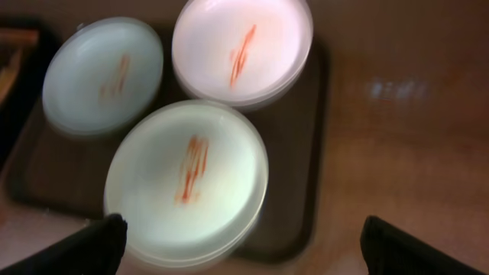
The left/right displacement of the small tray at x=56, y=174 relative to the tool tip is 0.259 meters to the left.
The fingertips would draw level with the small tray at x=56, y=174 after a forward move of 0.214 meters.
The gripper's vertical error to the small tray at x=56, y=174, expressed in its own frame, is 0.118 meters down.
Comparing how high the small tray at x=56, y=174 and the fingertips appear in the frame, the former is higher.
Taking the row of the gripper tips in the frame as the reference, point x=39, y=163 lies above it.
